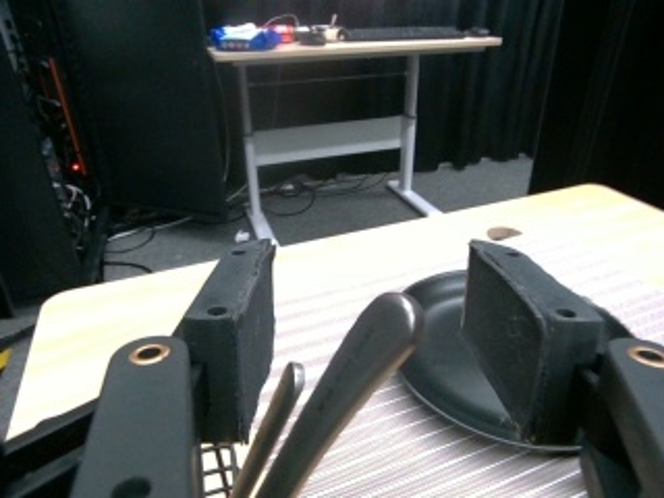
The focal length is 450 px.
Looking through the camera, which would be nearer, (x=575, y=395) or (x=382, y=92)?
(x=575, y=395)

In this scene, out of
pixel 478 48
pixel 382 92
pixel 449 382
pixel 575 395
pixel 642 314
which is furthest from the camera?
pixel 382 92

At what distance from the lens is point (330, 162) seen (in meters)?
2.307

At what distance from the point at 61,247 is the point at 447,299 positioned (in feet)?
4.254

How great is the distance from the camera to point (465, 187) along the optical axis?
2262 millimetres

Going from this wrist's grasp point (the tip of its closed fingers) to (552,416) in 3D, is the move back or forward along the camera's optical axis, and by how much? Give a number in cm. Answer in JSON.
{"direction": "back", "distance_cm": 3.9}

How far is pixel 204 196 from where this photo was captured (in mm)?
1699

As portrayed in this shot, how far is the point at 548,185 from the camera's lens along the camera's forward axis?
5.104 ft

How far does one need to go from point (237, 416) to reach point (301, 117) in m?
2.017

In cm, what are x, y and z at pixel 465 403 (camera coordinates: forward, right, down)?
(34.7, 10.3, 11.9)

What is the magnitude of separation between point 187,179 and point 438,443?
5.084ft

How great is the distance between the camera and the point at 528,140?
101.90 inches

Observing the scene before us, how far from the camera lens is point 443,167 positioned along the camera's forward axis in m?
2.501

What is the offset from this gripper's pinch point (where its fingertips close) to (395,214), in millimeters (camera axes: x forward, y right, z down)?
(1886, 271, -159)

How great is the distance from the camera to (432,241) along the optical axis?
0.577 m

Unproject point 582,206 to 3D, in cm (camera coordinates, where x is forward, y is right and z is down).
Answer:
(65.9, 36.5, -6.2)

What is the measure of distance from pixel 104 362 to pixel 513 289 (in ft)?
1.334

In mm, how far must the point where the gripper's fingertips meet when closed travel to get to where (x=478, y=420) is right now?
261

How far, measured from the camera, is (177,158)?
1.654m

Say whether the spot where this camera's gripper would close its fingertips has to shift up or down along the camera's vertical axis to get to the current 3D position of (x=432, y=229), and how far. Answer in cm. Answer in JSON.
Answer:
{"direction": "up", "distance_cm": 3.4}

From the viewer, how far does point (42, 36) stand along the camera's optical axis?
1.506 metres

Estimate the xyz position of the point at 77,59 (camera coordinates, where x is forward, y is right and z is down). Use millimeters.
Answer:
(1591, -910, -680)

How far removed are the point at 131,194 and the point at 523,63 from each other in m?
2.014

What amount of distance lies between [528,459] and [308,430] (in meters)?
0.269

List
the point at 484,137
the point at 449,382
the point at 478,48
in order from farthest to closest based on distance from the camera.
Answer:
the point at 484,137 > the point at 478,48 > the point at 449,382

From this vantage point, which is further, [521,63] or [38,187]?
[521,63]

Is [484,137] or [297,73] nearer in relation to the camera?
[297,73]
